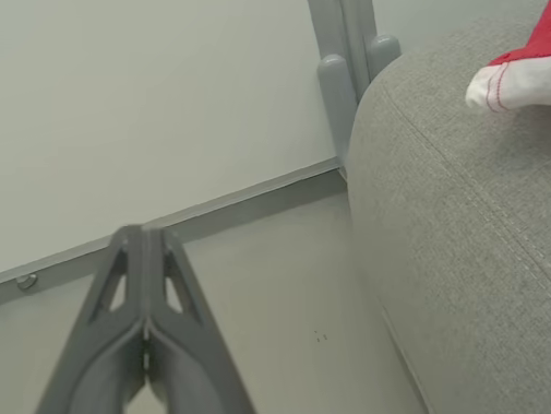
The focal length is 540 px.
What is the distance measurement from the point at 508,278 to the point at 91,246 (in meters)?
0.644

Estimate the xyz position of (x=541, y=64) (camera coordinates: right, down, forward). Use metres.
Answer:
(0.120, -0.066, 0.285)

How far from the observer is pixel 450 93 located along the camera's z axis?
398 mm

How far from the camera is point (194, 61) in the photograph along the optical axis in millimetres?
685

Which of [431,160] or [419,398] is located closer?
[431,160]

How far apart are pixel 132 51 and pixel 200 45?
0.282 ft

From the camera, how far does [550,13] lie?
1.070 ft

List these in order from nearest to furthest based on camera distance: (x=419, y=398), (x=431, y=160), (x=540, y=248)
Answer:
(x=540, y=248) → (x=431, y=160) → (x=419, y=398)

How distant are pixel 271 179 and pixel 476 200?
495 millimetres

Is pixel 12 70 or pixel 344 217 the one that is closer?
pixel 12 70

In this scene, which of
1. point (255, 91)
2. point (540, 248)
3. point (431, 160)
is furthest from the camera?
point (255, 91)

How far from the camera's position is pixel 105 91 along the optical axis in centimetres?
67.4

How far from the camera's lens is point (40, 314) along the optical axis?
0.810m

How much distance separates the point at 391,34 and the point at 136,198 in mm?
401

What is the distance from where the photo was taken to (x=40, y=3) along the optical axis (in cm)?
59.3

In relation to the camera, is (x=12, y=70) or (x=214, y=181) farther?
(x=214, y=181)

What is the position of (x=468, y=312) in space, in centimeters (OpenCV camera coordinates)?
(10.0, 5.6, 32.3)

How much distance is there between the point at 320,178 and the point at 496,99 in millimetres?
593

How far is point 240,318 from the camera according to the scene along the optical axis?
2.354 feet

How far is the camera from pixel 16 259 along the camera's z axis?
0.788 metres

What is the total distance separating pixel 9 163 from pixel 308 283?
17.41 inches

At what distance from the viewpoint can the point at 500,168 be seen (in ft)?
1.100

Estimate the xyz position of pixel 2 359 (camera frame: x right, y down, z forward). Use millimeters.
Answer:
(-408, 237, 750)
